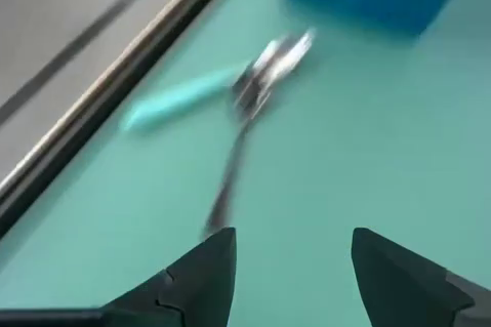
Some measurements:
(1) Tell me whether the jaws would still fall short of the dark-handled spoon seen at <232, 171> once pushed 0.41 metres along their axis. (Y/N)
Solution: N
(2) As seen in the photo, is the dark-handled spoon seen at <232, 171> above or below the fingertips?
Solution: Above
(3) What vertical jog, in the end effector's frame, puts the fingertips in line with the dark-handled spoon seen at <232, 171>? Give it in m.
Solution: Down 0.037 metres
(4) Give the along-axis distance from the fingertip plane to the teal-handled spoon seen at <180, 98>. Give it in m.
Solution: 0.232 metres
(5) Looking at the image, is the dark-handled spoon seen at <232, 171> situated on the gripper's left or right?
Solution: Left
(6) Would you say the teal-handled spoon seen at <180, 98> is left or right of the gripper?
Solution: Left
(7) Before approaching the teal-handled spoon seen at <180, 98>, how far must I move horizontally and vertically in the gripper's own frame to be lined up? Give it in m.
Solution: Left 0.092 metres and up 0.023 metres
